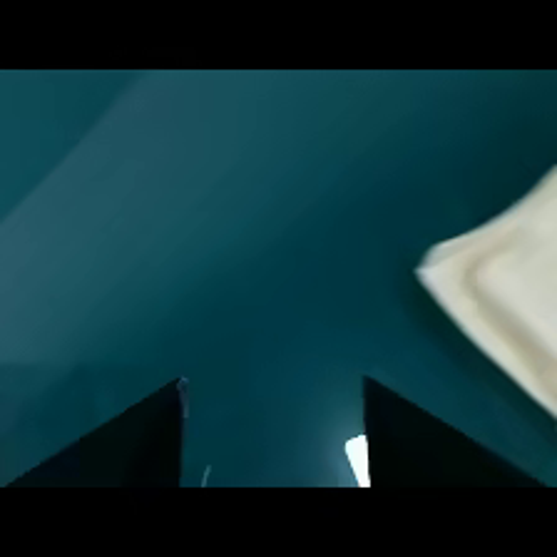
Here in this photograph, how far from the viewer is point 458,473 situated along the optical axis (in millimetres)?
110

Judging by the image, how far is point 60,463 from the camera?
11.2 cm

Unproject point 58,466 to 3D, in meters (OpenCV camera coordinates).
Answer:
(-0.036, 0.031, 0.111)

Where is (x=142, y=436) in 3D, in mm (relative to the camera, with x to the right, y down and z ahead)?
(-22, 28, 125)

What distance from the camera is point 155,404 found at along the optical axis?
0.15m

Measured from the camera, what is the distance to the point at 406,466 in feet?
0.43

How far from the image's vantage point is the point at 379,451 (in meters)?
0.15

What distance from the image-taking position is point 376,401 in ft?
0.51

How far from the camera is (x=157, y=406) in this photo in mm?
144

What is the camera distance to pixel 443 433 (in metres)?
0.13

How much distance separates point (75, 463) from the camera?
4.39 inches
